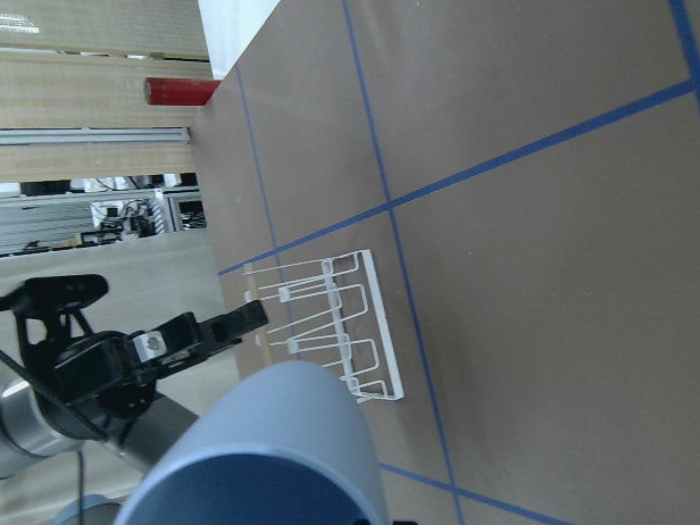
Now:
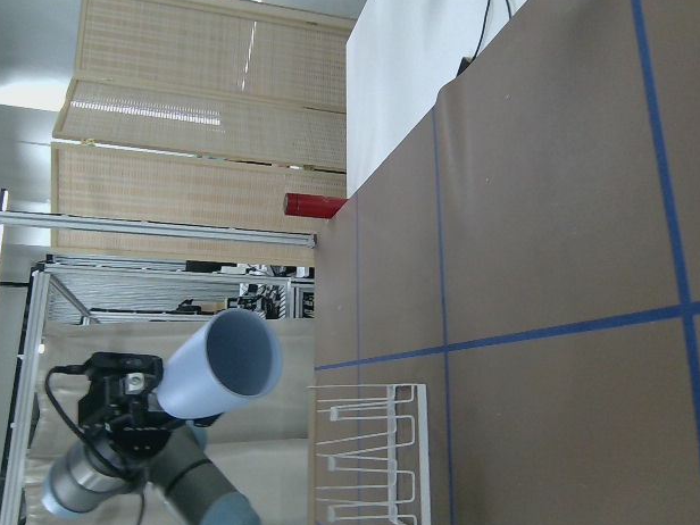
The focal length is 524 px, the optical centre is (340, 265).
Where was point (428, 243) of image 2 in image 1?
[349, 95]
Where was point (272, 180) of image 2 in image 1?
[114, 73]
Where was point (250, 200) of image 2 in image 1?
[94, 102]
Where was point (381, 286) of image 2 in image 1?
[291, 161]
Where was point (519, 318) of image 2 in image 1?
[484, 146]
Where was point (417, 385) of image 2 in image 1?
[361, 252]
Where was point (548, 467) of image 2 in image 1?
[538, 289]
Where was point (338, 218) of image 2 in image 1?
[215, 101]
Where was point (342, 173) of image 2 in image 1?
[200, 60]
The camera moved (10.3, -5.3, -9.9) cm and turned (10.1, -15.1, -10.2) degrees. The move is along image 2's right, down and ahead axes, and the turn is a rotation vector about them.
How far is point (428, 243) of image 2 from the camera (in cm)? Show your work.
Same point in image 1: (349, 95)
Lens distortion: small
With the camera's turn undone = (349, 95) rotated by (-10.1, 15.1, 10.2) degrees = (510, 204)
Disparity in x = 510 - 428 = 82 px
Pixels from centre = 510 - 340 = 170 px
Depth = (focal length * move right - pixels from centre * move ahead) / disparity = (524 * 10.3 - 170 * (-9.9)) / 82 = (5397.2 - (-1683)) / 82 = 7080.2 / 82 = 86.3 cm
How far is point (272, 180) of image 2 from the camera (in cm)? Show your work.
Same point in image 1: (114, 73)
Lens distortion: small
With the camera's turn undone = (114, 73) rotated by (-10.1, 15.1, 10.2) degrees = (296, 160)
Disparity in x = 296 - 272 = 24 px
Pixels from centre = 296 - 340 = -44 px
Depth = (focal length * move right - pixels from centre * move ahead) / disparity = (524 * 10.3 - (-44) * (-9.9)) / 24 = (5397.2 - 435.6) / 24 = 4961.6 / 24 = 206.7 cm
